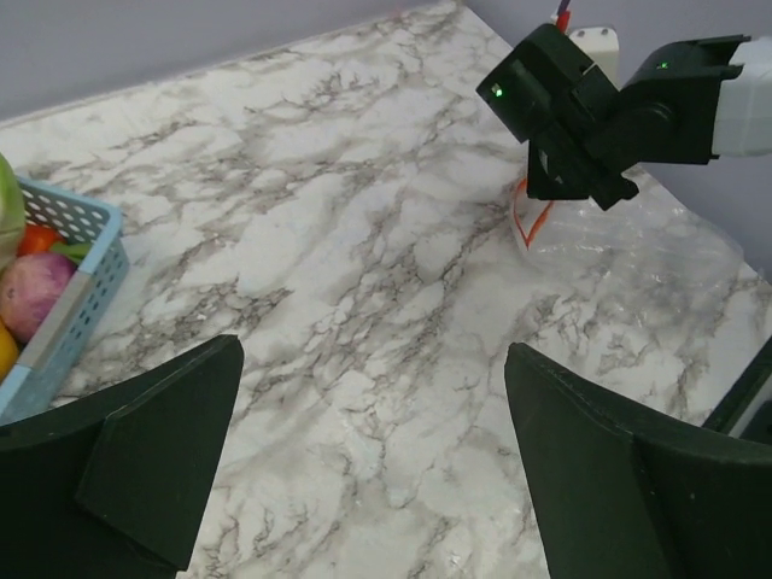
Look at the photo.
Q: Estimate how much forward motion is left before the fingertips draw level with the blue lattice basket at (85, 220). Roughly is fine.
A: 9 inches
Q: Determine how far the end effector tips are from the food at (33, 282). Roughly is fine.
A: 14 inches
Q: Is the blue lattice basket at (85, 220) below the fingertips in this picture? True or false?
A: false
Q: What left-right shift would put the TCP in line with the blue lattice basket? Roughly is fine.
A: left by 10 inches
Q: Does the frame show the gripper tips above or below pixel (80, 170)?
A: below
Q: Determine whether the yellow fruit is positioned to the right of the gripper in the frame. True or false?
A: false
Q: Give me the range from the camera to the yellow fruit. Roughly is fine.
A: 14 inches
